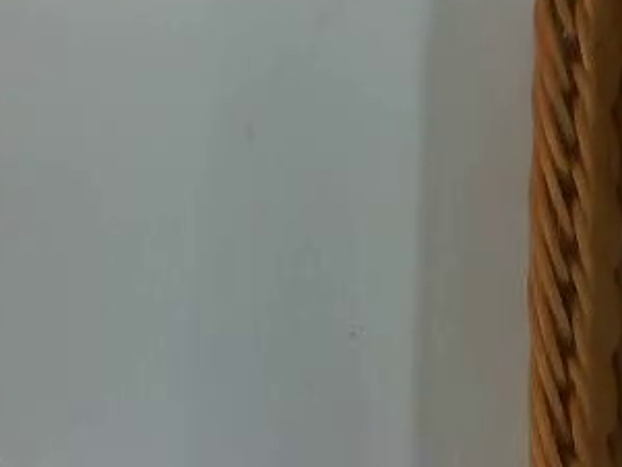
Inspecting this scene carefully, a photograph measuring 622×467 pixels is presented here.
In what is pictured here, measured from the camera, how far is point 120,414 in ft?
1.175

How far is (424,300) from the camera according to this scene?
1.216 ft

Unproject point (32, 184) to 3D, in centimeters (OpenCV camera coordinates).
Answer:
(-8.3, -1.4, 38.2)

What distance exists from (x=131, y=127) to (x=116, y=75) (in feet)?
0.059

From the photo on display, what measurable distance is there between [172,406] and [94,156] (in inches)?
3.19

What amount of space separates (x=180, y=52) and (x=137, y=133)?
0.030m

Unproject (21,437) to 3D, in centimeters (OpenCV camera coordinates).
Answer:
(-8.1, 5.7, 35.6)

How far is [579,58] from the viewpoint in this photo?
332 millimetres

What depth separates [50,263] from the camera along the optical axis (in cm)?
37.3

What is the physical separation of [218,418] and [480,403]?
7.5 cm

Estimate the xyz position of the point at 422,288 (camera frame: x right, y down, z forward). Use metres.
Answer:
(0.033, 0.016, 0.372)

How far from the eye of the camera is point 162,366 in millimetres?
363

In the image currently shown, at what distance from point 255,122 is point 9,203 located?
7.7 centimetres

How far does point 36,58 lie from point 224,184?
2.79 inches

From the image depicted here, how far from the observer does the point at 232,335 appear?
0.367 metres

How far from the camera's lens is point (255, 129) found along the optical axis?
1.276 feet

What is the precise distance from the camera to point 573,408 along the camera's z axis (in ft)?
1.006

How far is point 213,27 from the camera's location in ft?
1.315
